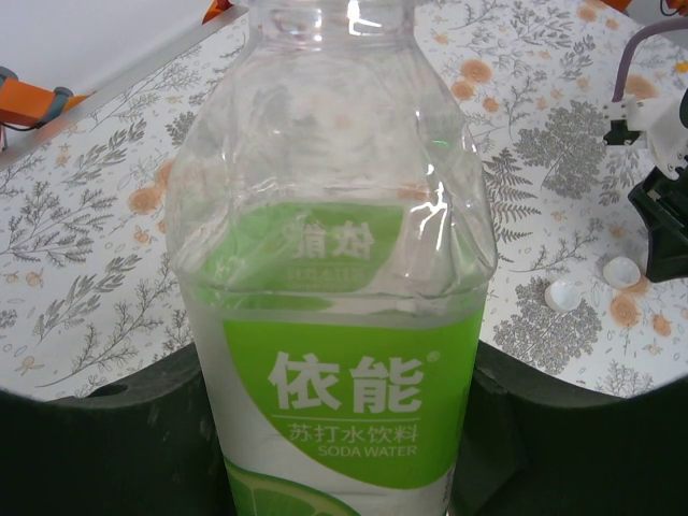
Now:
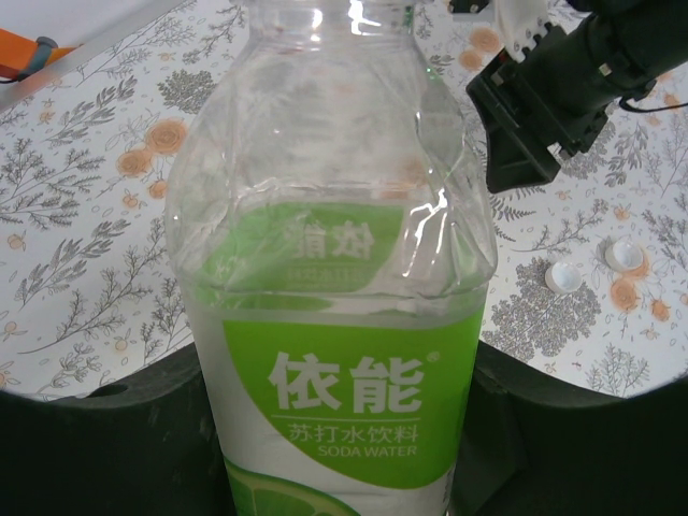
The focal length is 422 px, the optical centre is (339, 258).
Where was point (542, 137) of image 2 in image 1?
moved
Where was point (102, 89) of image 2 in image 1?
[114, 133]
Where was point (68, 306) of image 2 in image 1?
[83, 340]
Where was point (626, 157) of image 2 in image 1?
[618, 176]
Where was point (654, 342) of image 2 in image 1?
[657, 357]
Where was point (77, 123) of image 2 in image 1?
[91, 165]
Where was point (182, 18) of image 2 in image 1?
[188, 64]
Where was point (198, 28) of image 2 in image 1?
[203, 72]
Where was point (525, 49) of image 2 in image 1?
moved
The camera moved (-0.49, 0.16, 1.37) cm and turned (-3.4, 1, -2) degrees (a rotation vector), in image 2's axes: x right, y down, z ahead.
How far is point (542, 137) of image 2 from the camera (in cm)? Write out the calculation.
In image 1: it moved, so can't triangulate
Depth by eye ~ 32.3 cm
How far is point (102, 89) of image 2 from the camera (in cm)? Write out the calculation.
In image 1: (114, 133)
Lens distortion: small
Corrected for the turn = (114, 133) rotated by (3.4, -1, 2) degrees = (105, 96)
Disparity in y = 96 - 89 = 7 px, too small to triangulate
Depth by eye ~ 42.5 cm
